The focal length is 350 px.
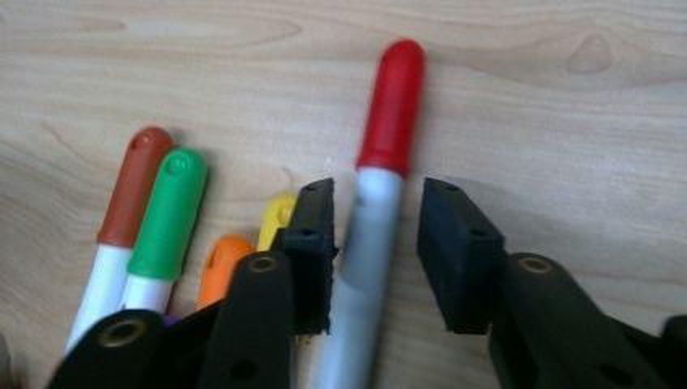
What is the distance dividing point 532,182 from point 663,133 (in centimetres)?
3.8

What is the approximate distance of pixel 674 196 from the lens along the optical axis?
3.79 inches

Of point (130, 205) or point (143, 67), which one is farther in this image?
point (143, 67)

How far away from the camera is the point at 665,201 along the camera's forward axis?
97 millimetres

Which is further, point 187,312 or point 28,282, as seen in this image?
point 28,282

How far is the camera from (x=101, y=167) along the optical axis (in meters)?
0.15

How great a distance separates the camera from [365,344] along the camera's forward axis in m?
0.10

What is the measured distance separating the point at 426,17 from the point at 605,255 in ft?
0.33

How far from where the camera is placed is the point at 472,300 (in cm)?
7.3

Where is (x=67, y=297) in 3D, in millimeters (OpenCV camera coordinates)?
(-111, 42, 141)

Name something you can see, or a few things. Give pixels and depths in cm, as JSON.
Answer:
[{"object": "red marker", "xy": [381, 195], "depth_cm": 10.8}]

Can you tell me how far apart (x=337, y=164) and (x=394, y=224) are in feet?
0.10

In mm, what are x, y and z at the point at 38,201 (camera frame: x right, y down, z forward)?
(-139, 3, 159)

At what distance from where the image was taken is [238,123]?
0.462 ft

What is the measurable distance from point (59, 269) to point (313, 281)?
0.13m

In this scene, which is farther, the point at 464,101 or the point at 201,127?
the point at 201,127

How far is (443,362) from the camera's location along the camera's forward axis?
10.1 centimetres

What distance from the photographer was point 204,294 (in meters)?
0.10
